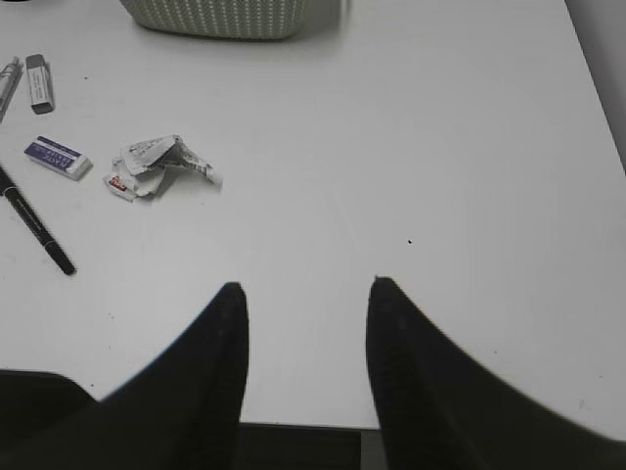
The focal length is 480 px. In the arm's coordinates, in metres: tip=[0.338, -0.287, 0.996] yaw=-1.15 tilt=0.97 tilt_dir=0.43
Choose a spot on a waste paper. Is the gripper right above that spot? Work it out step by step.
Waste paper: pixel (157, 166)
Spot straight below the gripper: (309, 432)
Error right in the image ~ -0.113 m
Error up in the image ~ 0.185 m
Image right, in the arm's axes = (cos(yaw), sin(yaw)) = (cos(-1.15), sin(-1.15)) = (0.408, -0.913)
Image up, in the arm's axes = (-sin(yaw), cos(yaw)) = (0.913, 0.408)
Move = error right * image right + error up * image up = -0.113 * (0.408, -0.913) + 0.185 * (0.913, 0.408) = (0.123, 0.179) m
Target = tip + move = (0.338, -0.287) + (0.123, 0.179) = (0.461, -0.108) m
Distance to move = sqrt(0.123**2 + 0.179**2) = 0.217 m
Lined up (within 0.02 m)? 0.217 >= 0.02, so no
